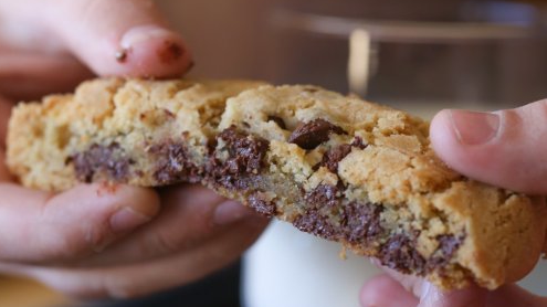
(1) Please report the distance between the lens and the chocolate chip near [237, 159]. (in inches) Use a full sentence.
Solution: In this image, the depth of the chocolate chip near [237, 159] is roughly 12.3 in.
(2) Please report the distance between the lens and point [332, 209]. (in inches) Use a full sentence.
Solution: In this image, the depth of point [332, 209] is roughly 11.9 in.
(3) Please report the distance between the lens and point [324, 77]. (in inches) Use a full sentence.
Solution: In this image, the depth of point [324, 77] is roughly 17.4 in.
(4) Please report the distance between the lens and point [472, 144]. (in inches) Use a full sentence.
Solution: In this image, the depth of point [472, 144] is roughly 11.2 in.
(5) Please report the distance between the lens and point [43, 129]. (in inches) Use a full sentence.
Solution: In this image, the depth of point [43, 129] is roughly 13.3 in.
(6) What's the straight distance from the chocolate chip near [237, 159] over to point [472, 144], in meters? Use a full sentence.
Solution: The straight-line distance between the chocolate chip near [237, 159] and point [472, 144] is 0.051 m.
